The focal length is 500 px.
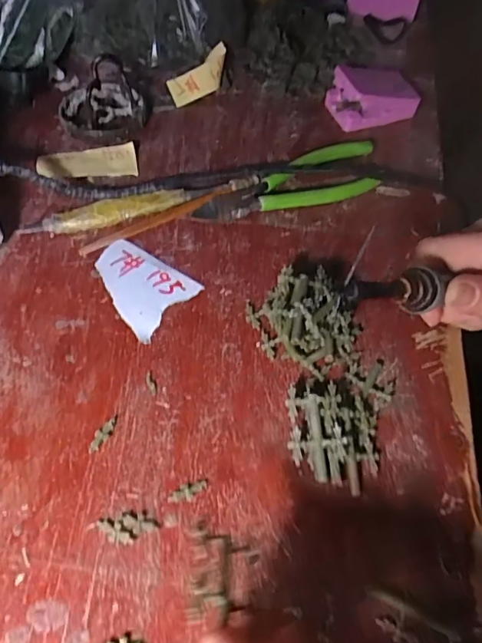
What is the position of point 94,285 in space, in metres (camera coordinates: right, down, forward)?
(-0.095, -0.023, 0.329)

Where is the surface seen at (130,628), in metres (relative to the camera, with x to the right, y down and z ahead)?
(-0.049, 0.137, 0.225)

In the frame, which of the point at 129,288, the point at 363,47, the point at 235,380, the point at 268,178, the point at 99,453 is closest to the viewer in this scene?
the point at 99,453

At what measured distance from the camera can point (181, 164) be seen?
402mm

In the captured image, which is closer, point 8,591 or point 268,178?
point 8,591

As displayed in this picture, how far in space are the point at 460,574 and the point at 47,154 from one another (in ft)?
1.30

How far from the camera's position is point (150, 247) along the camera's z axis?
13.89 inches

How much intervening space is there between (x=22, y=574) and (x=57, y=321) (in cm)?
14.2

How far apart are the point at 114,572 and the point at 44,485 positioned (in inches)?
2.27

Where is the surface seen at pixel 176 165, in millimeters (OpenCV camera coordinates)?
(-51, -124, 401)

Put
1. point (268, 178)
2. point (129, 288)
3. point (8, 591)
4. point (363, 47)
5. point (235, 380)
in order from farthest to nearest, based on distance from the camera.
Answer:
point (363, 47) > point (268, 178) > point (129, 288) > point (235, 380) > point (8, 591)

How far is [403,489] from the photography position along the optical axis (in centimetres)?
26.8

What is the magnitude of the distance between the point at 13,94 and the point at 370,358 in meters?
0.35

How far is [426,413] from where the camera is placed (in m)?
0.29

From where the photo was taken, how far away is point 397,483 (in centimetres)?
26.9

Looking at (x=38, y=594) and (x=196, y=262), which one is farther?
(x=196, y=262)

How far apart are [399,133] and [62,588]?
418 mm

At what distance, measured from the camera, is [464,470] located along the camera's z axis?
27.4 centimetres

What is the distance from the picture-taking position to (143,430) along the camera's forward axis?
27.7 centimetres

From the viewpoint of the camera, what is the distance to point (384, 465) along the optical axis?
271 mm

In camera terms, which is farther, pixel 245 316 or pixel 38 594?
pixel 245 316

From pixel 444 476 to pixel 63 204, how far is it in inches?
12.10

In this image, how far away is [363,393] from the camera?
0.29m
